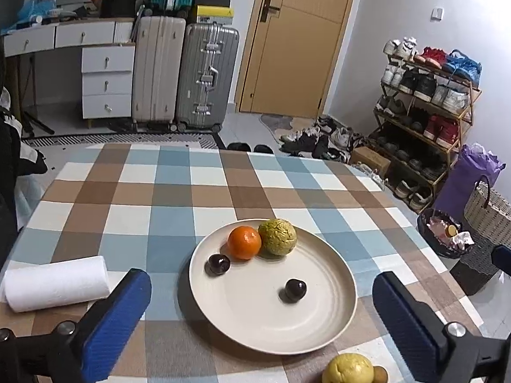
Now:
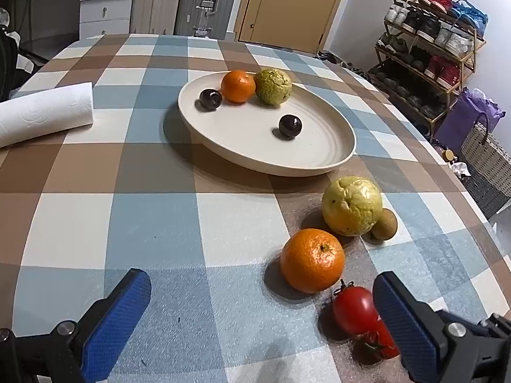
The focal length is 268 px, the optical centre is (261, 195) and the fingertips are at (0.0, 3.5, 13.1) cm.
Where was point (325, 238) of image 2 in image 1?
out of view
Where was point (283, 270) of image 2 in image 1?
out of view
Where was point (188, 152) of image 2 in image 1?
[205, 331]
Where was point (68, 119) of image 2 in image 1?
[85, 297]
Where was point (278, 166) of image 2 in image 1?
[285, 352]
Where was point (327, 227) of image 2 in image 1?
out of view
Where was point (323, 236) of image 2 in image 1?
out of view
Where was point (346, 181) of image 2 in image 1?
[343, 365]
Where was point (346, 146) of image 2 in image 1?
[348, 301]
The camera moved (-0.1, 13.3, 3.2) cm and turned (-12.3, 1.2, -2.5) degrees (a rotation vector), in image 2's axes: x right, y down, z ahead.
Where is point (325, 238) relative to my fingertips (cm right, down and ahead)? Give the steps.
In image 1: out of view, so can't triangulate
Depth ≈ 18.2 cm
Right of the camera ≈ 4.5 cm
Down from the camera ≈ 3.0 cm
Offset = (right, down, depth) − fingertips = (4.5, 3.0, 18.2) − (0.0, 3.5, 13.1) = (4.5, -0.5, 5.1) cm
Would closing now pinch that exact spot? no
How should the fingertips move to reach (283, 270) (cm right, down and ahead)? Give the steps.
In image 1: out of view, so can't triangulate
Depth ≈ 17.9 cm
Right of the camera ≈ 1.5 cm
Down from the camera ≈ 5.2 cm
Offset = (right, down, depth) − fingertips = (1.5, 5.2, 17.9) − (0.0, 3.5, 13.1) = (1.5, 1.7, 4.8) cm
Would closing now pinch that exact spot? no
